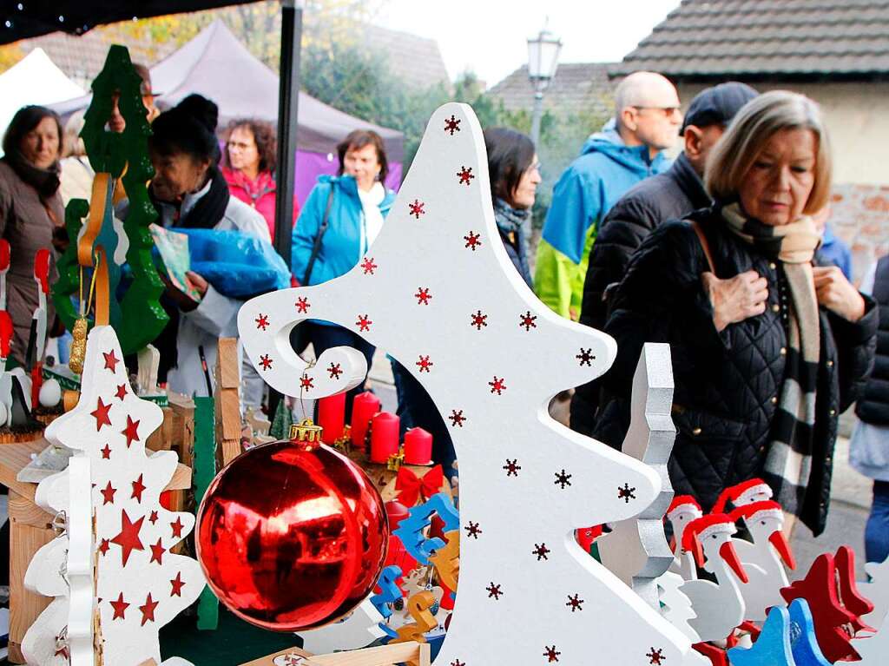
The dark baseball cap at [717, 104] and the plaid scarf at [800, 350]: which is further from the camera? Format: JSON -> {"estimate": "dark baseball cap"}
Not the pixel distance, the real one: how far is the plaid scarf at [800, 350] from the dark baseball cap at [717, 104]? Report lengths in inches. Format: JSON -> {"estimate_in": 33.2}
